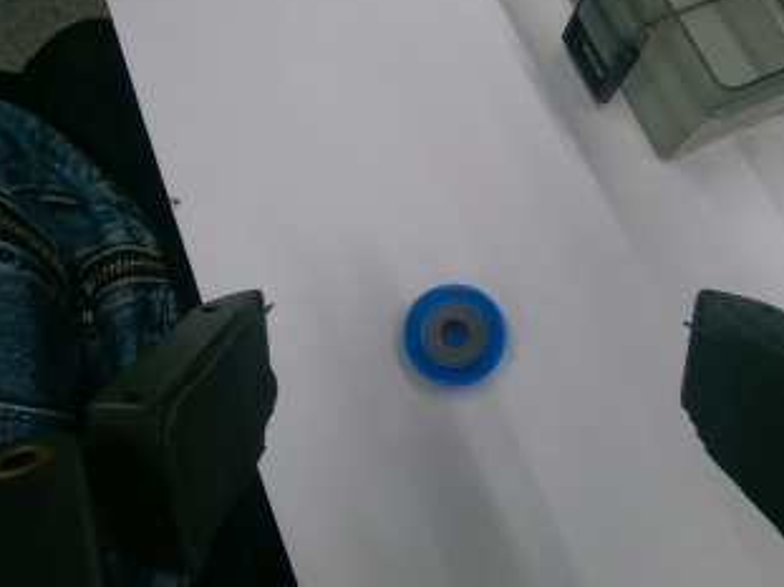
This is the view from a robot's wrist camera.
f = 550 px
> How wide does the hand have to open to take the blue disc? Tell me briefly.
I'd say 2.9 centimeters.
